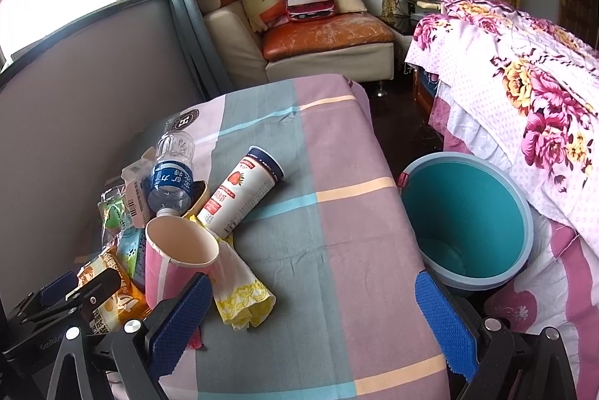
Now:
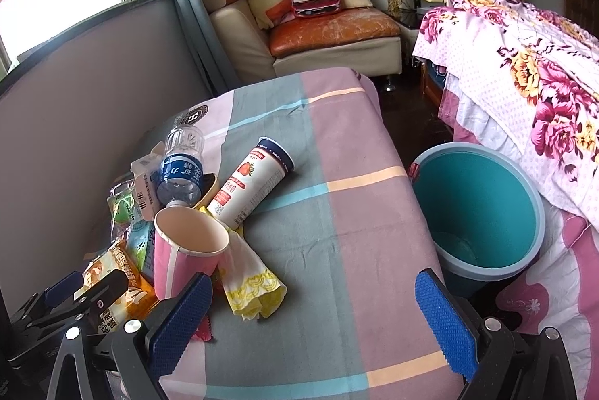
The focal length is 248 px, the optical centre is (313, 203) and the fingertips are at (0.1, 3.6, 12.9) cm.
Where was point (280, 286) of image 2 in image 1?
[269, 297]
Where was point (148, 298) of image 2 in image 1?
[139, 306]
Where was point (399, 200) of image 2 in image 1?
[388, 211]
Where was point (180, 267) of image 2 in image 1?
[170, 277]
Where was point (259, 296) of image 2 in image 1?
[249, 306]
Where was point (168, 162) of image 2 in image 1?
[158, 169]
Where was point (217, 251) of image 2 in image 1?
[207, 262]
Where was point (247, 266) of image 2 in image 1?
[237, 276]
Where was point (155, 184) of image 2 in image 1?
[145, 191]
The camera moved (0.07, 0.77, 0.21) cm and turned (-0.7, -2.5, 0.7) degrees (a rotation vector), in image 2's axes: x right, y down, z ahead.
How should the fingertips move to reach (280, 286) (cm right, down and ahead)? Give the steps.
Same point in image 1: (269, 297)
Lens distortion: small
Corrected for the turn = (269, 297) rotated by (0.7, 2.5, -0.7) degrees = (281, 293)
Disparity in y = 293 - 286 = 7 px, too small to triangulate
Depth by eye ~ 20.8 cm
Right of the camera ~ -2.9 cm
Down from the camera ~ 7.3 cm
Offset = (right, down, depth) - fingertips = (-2.9, 7.3, 20.8) - (0.1, 3.6, 12.9) = (-3.0, 3.7, 7.9) cm
Would closing now pinch that exact spot? no
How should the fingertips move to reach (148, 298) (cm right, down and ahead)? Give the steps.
Same point in image 1: (139, 306)
Lens distortion: too large to triangulate
Depth by eye ~ 19.5 cm
Right of the camera ~ -16.6 cm
Down from the camera ~ 9.5 cm
Offset = (right, down, depth) - fingertips = (-16.6, 9.5, 19.5) - (0.1, 3.6, 12.9) = (-16.7, 5.9, 6.6) cm
Would closing now pinch that exact spot? no
